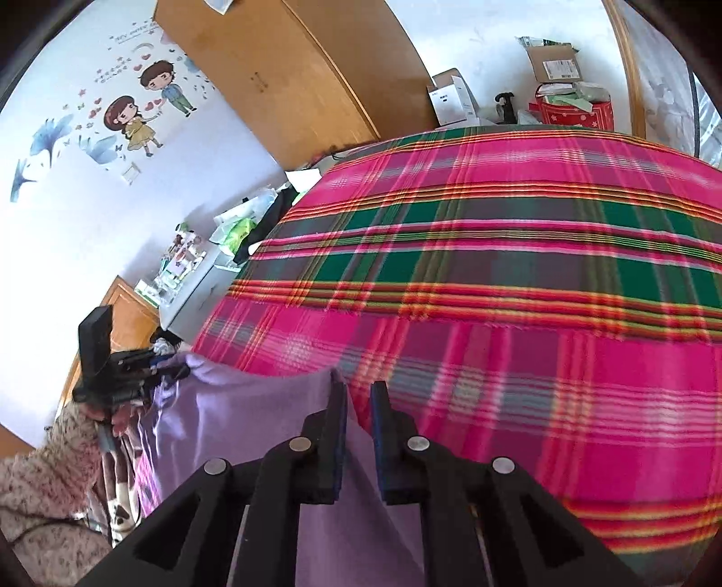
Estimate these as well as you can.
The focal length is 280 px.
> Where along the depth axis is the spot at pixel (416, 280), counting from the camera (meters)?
0.222
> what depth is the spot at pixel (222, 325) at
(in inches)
13.7
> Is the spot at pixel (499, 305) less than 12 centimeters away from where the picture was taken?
no
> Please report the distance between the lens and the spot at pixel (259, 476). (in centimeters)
6.3
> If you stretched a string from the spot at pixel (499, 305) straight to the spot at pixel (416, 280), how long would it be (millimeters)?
73
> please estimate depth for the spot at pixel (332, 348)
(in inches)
9.0
